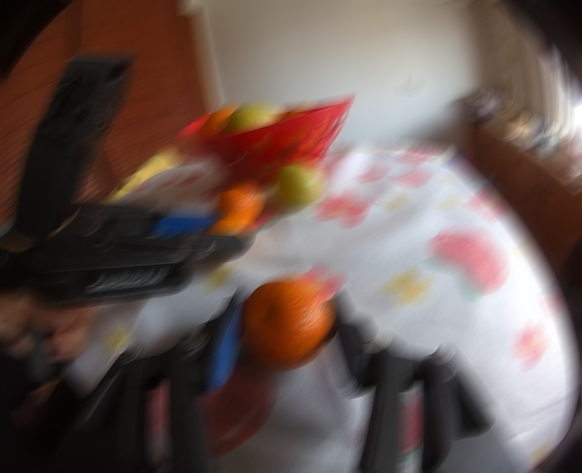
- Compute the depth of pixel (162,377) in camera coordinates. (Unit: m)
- 0.061 meters
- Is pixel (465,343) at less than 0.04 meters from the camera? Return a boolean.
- False
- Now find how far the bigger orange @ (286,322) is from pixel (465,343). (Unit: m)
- 0.114 meters
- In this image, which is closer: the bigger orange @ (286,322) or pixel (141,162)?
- The bigger orange @ (286,322)
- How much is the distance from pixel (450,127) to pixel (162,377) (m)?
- 2.373 meters
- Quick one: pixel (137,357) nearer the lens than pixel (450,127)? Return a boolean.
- True
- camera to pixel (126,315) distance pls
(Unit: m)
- 0.145 meters
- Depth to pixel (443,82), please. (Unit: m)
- 1.213 meters
